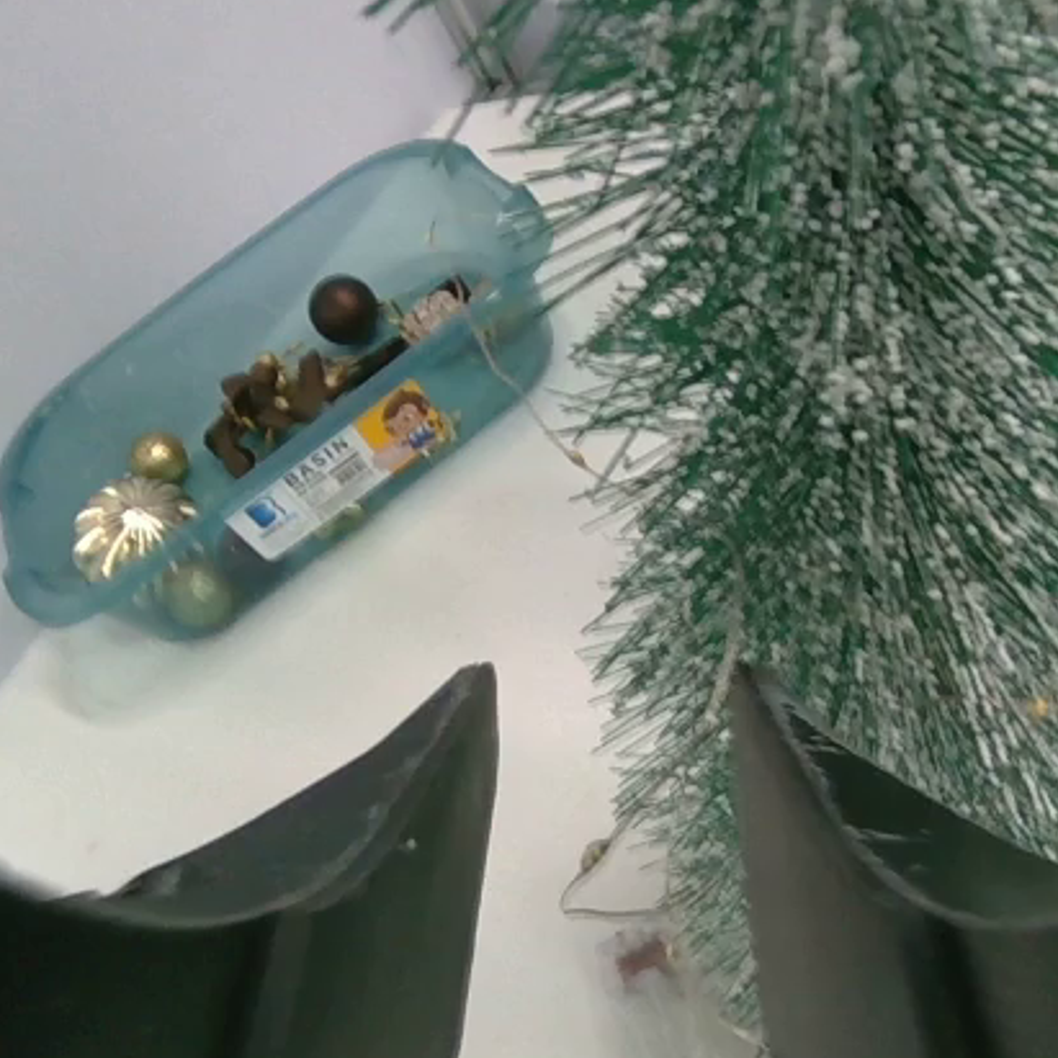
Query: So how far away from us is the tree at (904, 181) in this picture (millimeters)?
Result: It's roughly 110 mm from the lens.
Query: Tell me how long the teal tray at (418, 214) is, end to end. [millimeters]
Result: Approximately 363 mm.
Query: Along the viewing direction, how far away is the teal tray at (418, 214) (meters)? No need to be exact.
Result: 0.69 m or so.
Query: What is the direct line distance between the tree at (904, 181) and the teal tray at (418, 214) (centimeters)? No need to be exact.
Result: Approximately 64 cm.
